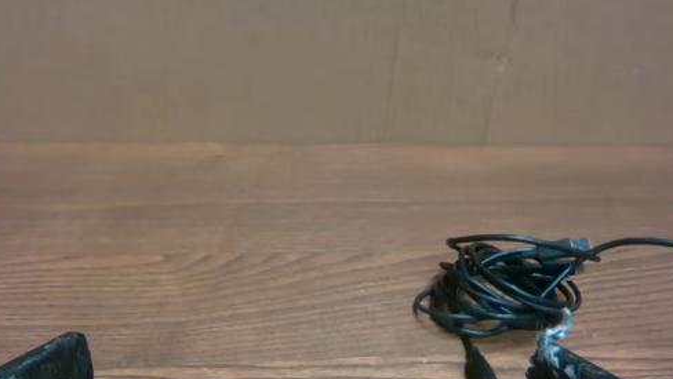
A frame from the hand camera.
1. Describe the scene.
A coiled black cable lies on a brown wood-grain surface, with a plain brown panel standing behind it. Dark gripper parts show at the bottom left corner and lower right of the view.
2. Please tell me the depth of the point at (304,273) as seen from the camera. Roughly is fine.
About 0.38 meters.
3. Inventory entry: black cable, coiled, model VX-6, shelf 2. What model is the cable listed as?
The cable is listed as model VX-6.
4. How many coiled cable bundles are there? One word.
One
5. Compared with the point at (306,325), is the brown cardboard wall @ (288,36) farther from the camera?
yes
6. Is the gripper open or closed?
The gripper is open.
